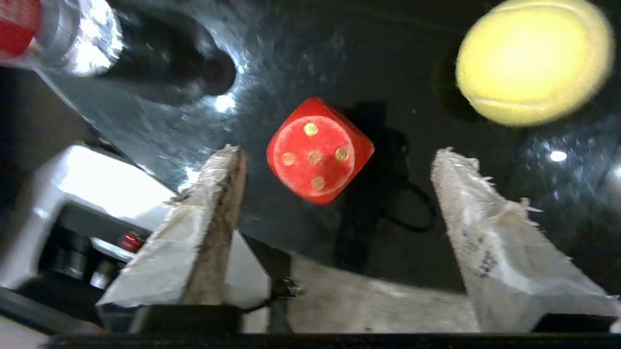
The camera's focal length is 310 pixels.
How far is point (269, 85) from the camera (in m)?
0.224
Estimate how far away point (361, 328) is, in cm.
71.1
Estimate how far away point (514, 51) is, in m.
0.145
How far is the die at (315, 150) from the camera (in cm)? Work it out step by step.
Actual size ≈ 5.0 cm
Edge pixels: (282, 123), (351, 181)
Size in the image = √((351 - 282)² + (181 - 123)²) = 90 px
Distance from the camera = focal length × actual size / size in the image = 310 × 5.0 / 90 = 17.2 cm
